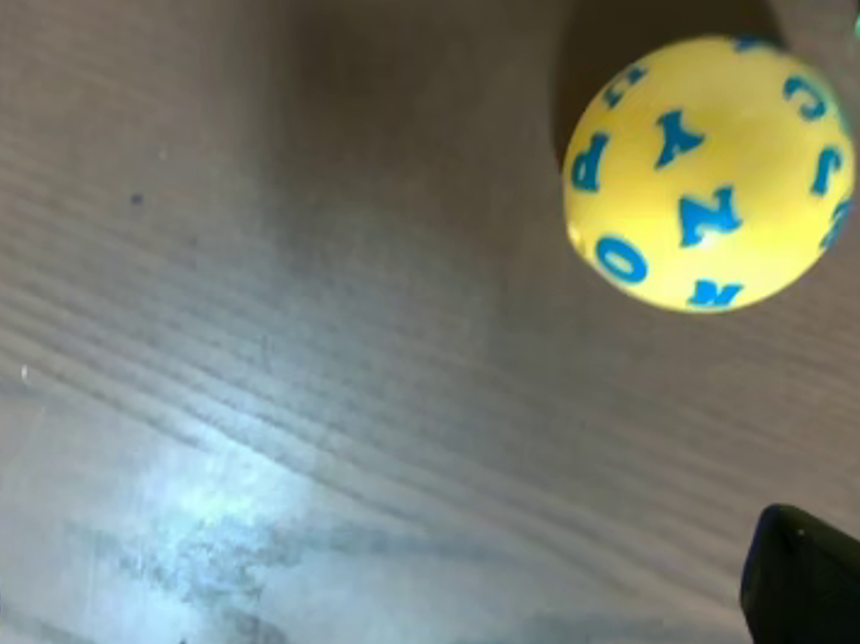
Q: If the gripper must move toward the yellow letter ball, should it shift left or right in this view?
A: right
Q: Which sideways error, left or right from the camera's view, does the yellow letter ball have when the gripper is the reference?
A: right
